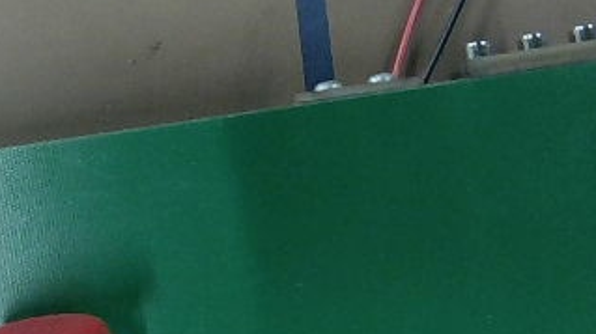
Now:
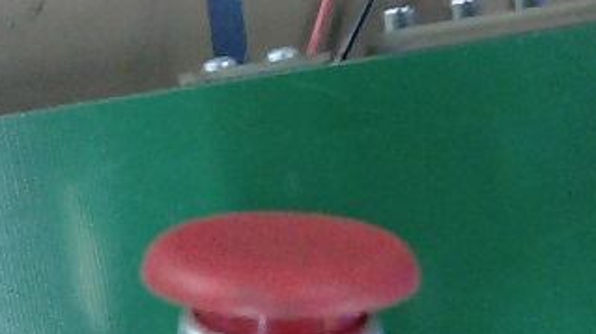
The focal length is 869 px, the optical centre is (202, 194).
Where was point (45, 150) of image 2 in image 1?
[186, 156]
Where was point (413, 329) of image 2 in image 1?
[493, 311]
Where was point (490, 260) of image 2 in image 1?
[557, 252]
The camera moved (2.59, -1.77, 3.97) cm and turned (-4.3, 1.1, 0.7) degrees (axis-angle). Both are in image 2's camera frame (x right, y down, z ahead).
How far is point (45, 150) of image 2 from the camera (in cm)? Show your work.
Match in image 1: (186, 156)
Lens distortion: small
Without the rotation = (186, 156) rotated by (4.3, -1.1, -0.7) degrees = (168, 91)
Parallax in x = 168 - 45 = 123 px
Pixels from centre = 168 - 202 = -34 px
Depth = (focal length · move right - pixels from centre · move ahead) / parallax = (869 · 2.59 - (-34) · 3.97) / 123 = (2250.71 - (-134.98)) / 123 = 2385.69 / 123 = 19.4 cm
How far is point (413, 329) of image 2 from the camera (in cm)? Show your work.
Match in image 1: (493, 311)
Lens distortion: small
Without the rotation = (493, 311) rotated by (4.3, -1.1, -0.7) degrees = (474, 241)
Parallax in y = 241 - 329 = -88 px
Pixels from centre = 241 - 194 = 47 px
Depth = (focal length · move down - pixels from centre · move ahead) / parallax = (869 · (-1.77) - 47 · 3.97) / (-88) = (-1538.13 - 186.59) / (-88) = -1724.72 / (-88) = 19.6 cm
